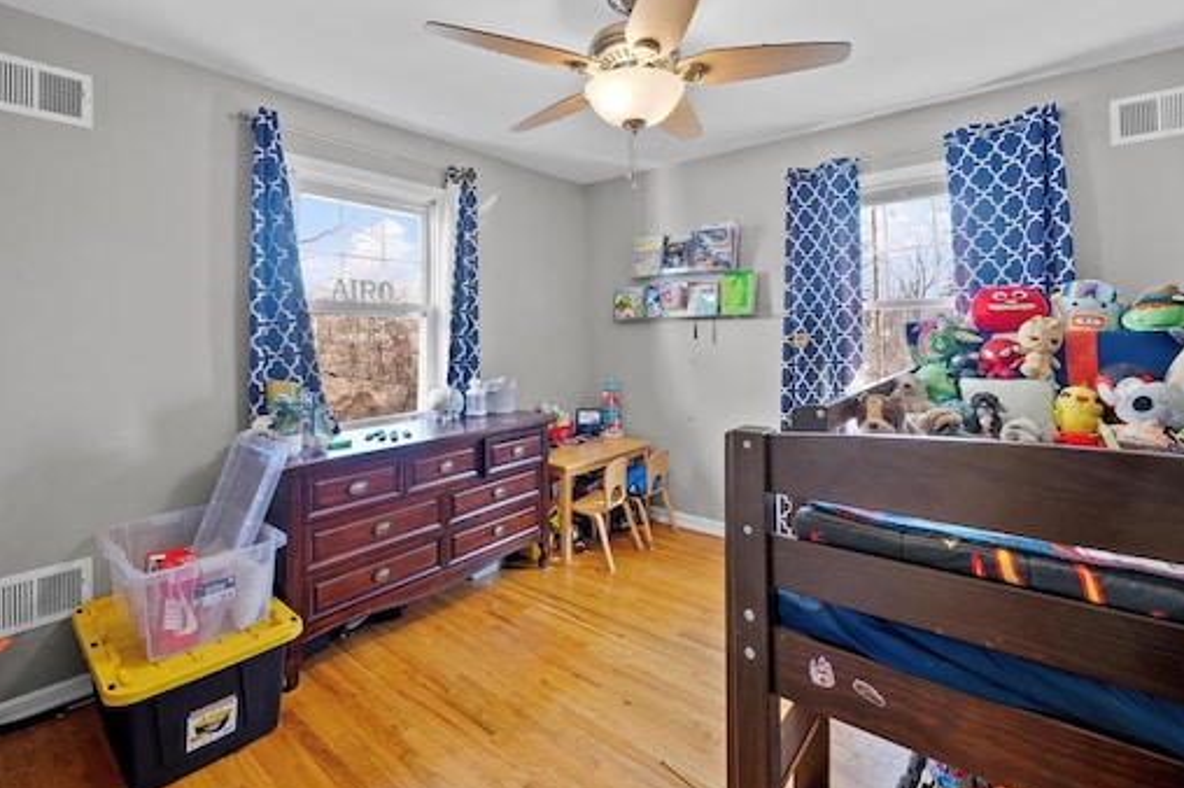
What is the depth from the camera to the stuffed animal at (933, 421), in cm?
146.5
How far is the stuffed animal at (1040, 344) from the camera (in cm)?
163.5
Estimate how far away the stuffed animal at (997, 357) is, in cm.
171.1
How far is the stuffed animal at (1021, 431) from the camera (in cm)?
140.3
